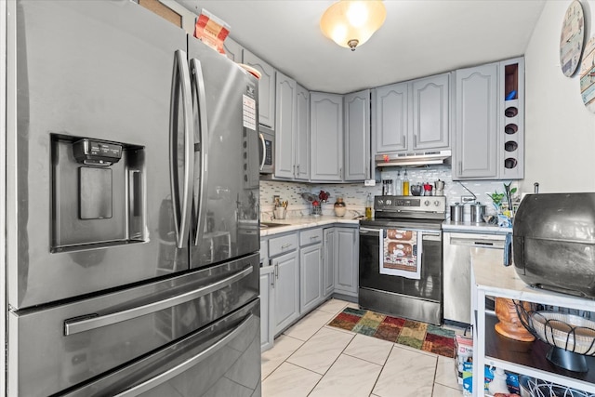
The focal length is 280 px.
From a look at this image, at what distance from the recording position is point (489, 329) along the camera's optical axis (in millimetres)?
1309

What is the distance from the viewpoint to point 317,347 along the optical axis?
2.21 m

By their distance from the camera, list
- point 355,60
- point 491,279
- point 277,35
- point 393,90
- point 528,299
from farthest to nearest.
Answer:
point 393,90 > point 355,60 > point 277,35 > point 491,279 > point 528,299

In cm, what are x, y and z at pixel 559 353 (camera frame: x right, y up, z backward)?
(95, -56, -103)

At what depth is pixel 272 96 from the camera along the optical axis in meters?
2.76

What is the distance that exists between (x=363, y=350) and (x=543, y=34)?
2.55 m

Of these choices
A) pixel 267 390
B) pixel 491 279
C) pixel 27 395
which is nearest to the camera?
pixel 27 395

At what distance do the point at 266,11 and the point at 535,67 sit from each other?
206cm

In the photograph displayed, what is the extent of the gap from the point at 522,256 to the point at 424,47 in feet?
6.85

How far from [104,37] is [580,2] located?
1.88 metres

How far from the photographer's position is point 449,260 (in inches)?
99.3

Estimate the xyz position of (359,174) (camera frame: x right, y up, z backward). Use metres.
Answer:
(0.73, 0.29, -3.37)

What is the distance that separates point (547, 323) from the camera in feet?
3.34

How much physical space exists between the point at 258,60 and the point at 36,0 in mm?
2086

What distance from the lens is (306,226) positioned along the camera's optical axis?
104 inches

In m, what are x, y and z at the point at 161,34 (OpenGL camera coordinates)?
(-0.44, 0.52, -0.91)

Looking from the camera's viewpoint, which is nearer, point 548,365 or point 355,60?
point 548,365

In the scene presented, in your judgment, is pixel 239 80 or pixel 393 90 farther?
pixel 393 90

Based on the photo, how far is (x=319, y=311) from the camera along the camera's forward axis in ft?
9.45

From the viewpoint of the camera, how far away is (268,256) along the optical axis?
2146 mm

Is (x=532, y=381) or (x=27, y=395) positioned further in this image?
(x=532, y=381)

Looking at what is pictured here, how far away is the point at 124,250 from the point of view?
2.63ft

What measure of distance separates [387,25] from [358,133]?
4.50ft
